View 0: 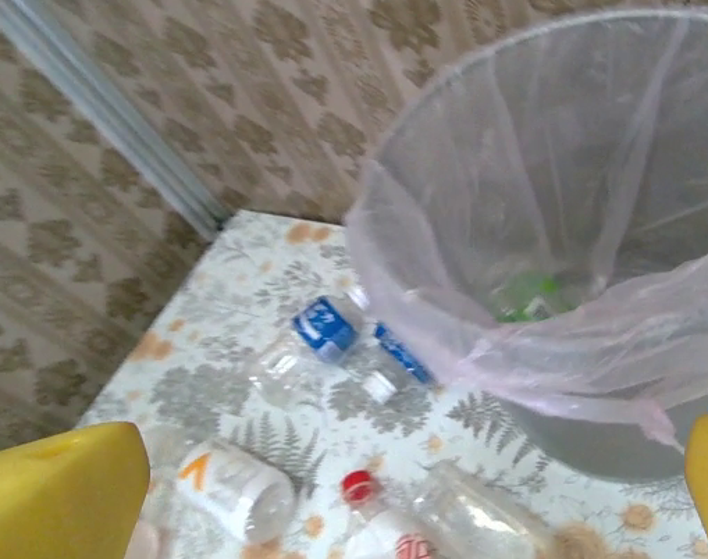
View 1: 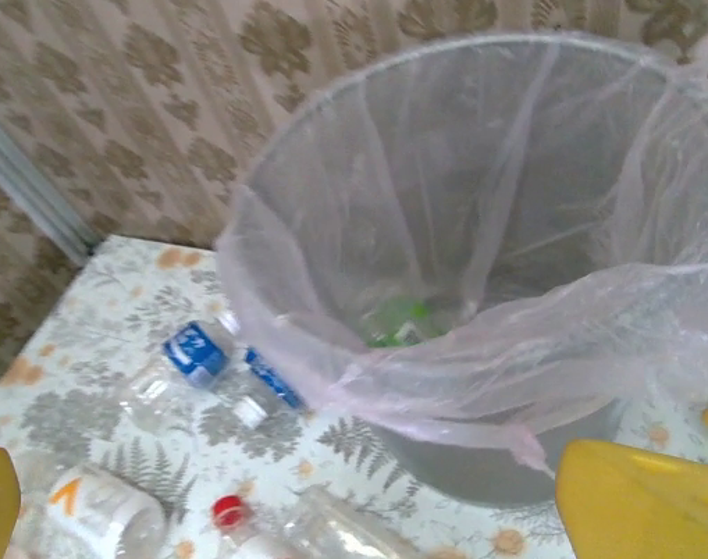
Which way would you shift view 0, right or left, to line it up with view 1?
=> left
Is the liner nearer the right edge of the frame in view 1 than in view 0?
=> no
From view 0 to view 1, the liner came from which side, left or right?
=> right
